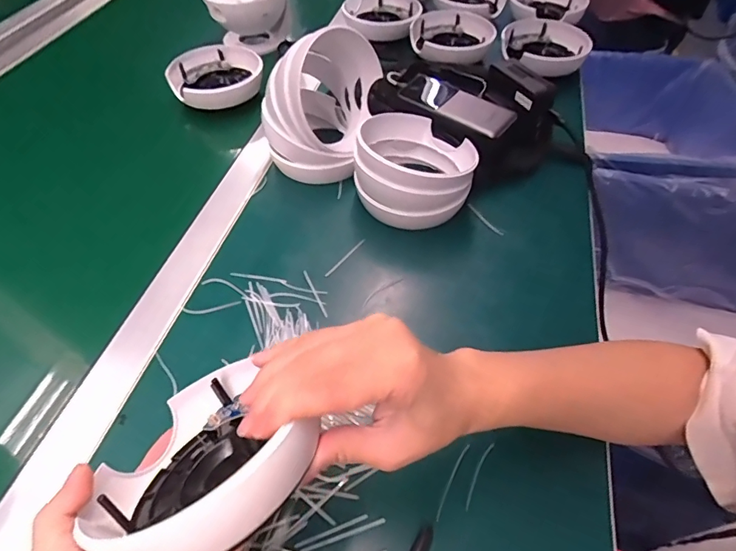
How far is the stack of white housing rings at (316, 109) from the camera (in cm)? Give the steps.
Edge pixels: (345, 25), (297, 181)
True size: about 17.0 cm
Apparent size = sqrt((345 - 297)^2 + (181 - 25)^2) = 163 px
Focal length: about 450 px
Depth = focal length * true size / apparent size = 450 * 17.0 / 163 = 46.9 cm
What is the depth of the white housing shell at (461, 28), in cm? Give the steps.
Edge pixels: (409, 29), (496, 36)
True size: about 12.4 cm
Apparent size = sqrt((496 - 409)^2 + (36 - 29)^2) = 87 px
Depth = focal length * true size / apparent size = 450 * 12.4 / 87 = 64.1 cm
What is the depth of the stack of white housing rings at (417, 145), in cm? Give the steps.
Edge pixels: (353, 165), (477, 165)
True size: about 12.4 cm
Apparent size = 477 - 353 = 124 px
Depth = focal length * true size / apparent size = 450 * 12.4 / 124 = 45.0 cm
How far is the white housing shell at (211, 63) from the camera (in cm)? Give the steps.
Edge pixels: (164, 76), (262, 76)
True size: about 12.6 cm
Apparent size = 262 - 164 = 98 px
Depth = focal length * true size / apparent size = 450 * 12.6 / 98 = 57.9 cm
